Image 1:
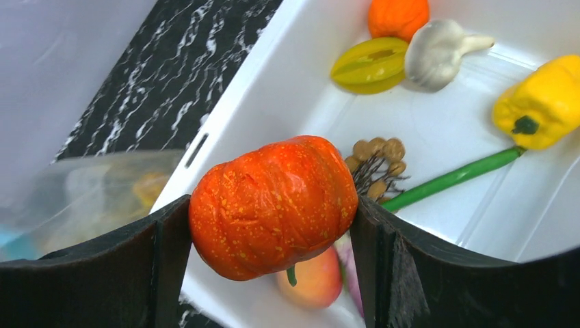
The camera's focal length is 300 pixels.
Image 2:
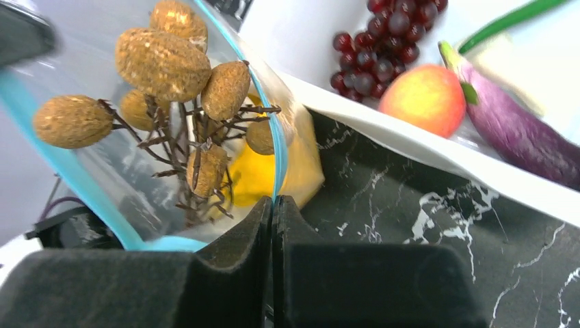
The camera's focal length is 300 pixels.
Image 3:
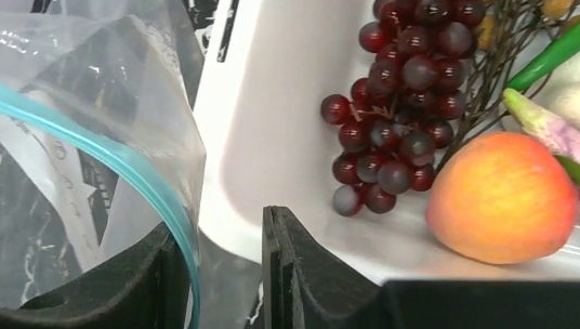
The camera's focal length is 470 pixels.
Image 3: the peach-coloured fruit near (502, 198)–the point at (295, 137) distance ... 12 cm
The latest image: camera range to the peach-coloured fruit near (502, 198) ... 24 cm
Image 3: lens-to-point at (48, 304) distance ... 7 cm
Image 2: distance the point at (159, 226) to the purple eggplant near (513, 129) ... 28 cm
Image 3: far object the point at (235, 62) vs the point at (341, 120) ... the point at (341, 120)
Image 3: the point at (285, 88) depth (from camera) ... 27 cm
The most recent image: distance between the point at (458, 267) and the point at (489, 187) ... 5 cm
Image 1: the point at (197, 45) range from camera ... 51 cm
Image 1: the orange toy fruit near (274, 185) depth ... 10 cm
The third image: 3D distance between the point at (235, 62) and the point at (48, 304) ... 18 cm
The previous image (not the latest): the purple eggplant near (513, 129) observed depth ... 24 cm
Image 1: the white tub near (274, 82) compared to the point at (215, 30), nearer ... the white tub near (274, 82)
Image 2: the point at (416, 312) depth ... 3 cm
